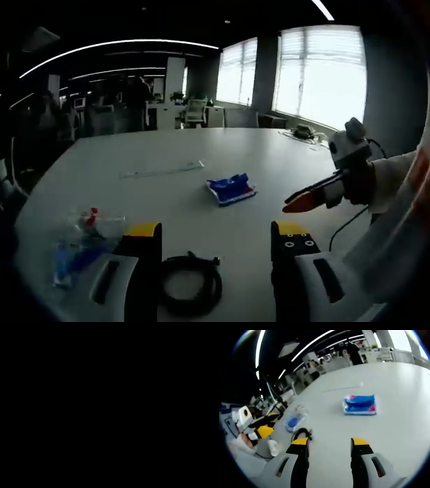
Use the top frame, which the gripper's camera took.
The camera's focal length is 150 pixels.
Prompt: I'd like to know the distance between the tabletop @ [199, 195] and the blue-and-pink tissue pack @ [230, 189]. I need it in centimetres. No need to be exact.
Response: I'd say 9 cm.

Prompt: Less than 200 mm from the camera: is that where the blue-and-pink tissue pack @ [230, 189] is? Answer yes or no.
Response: No

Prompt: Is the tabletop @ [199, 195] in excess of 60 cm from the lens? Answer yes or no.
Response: No

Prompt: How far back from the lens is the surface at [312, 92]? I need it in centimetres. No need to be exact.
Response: It's about 182 cm away.

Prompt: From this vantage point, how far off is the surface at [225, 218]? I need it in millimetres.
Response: Maybe 323 mm.

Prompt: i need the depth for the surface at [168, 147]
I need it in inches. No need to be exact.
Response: Around 27 in.

